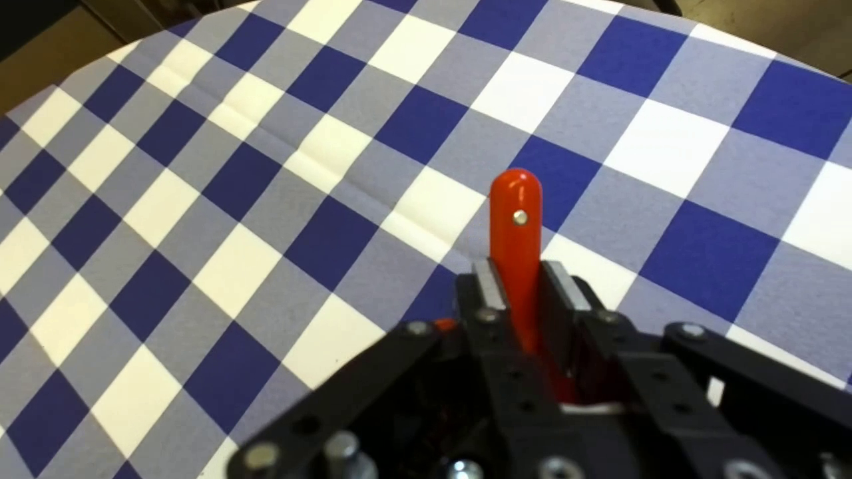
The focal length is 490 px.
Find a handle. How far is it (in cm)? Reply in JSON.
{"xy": [516, 205], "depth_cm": 16.0}
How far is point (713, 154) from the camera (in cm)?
23.0
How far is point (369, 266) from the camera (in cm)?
25.7
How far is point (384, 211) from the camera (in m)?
0.268
